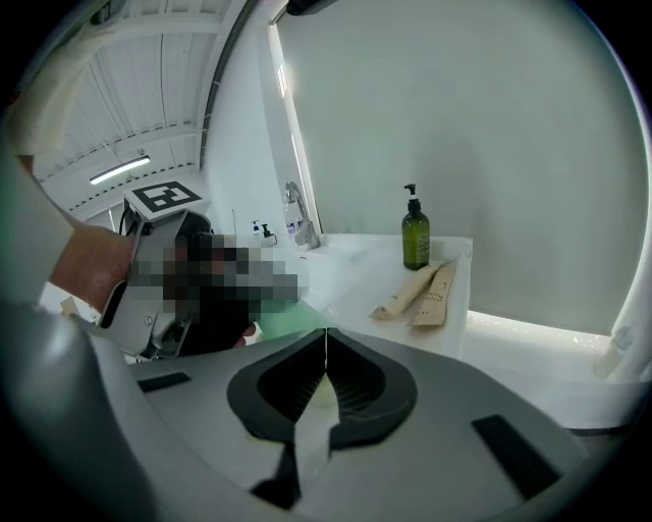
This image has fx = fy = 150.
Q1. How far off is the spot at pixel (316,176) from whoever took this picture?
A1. 81.5 centimeters, roughly.

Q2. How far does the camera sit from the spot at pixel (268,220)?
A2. Roughly 98.6 centimeters from the viewpoint.

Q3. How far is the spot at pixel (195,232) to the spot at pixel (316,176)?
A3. approx 83.2 centimeters

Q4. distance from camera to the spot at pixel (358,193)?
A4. Around 67.2 centimeters.

